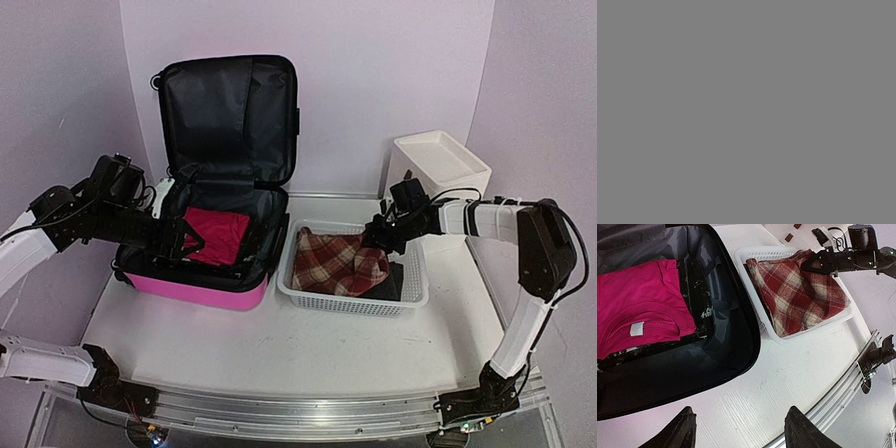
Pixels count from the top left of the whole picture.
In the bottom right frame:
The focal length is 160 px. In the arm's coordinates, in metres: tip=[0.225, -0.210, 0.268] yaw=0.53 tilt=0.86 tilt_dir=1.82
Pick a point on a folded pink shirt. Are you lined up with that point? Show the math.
Folded pink shirt: pixel (639, 313)
Spot straight below the gripper: (704, 398)
Error right in the image: about -0.153 m
Error up in the image: about 0.152 m
Image right, in the arm's axes = (cos(yaw), sin(yaw)) = (cos(0.53), sin(0.53)) = (0.863, 0.506)
Image up, in the arm's axes = (-sin(yaw), cos(yaw)) = (-0.506, 0.863)
Move = error right * image right + error up * image up = -0.153 * (0.863, 0.506) + 0.152 * (-0.506, 0.863) = (-0.209, 0.054) m
Goal = tip + move = (0.225, -0.210) + (-0.209, 0.054) = (0.016, -0.156) m
Length of the move = sqrt((-0.209)^2 + 0.054^2) = 0.216 m
Lined up (within 0.02 m)? 0.216 >= 0.02, so no
